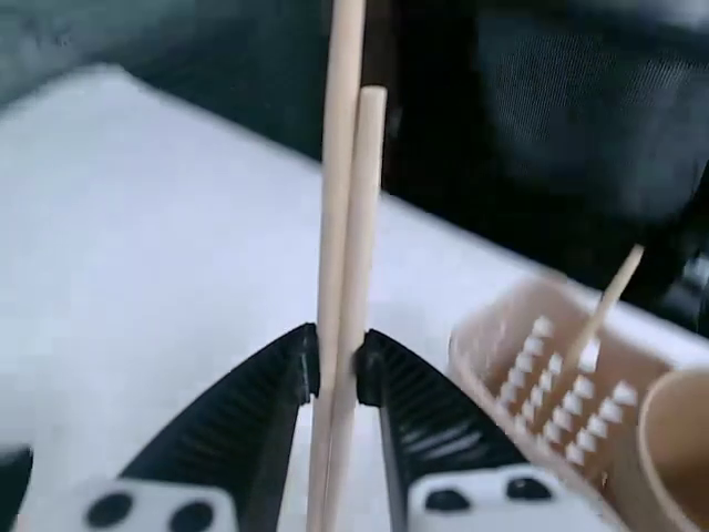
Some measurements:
Now find how far the spot at (541,186) is from the spot at (627,403).
(a) 75 cm
(b) 28 cm
(c) 46 cm
(d) 17 cm
-> (c)
Distance of the spot at (692,397) from the lens?
(a) 74 cm
(b) 38 cm
(c) 20 cm
(d) 10 cm
-> (c)
Looking at this photo, is the spot at (432,362) farther from the camera than the spot at (627,403)?
(a) No
(b) Yes
-> (b)
Depth reading at the spot at (233,221)?
(a) 78 cm
(b) 45 cm
-> (b)
closest to cam between the spot at (541,186) and the spot at (69,215)?
(a) the spot at (541,186)
(b) the spot at (69,215)
-> (b)
How far from the spot at (692,397) is the spot at (512,503)?
(a) 17 cm
(b) 27 cm
-> (a)
How far off is the spot at (432,362) from the spot at (69,215)?
(a) 34 cm
(b) 17 cm
-> (a)
Taking 10 cm as the threshold, is the spot at (512,503) beyond it from the camera?
(a) No
(b) Yes
-> (a)
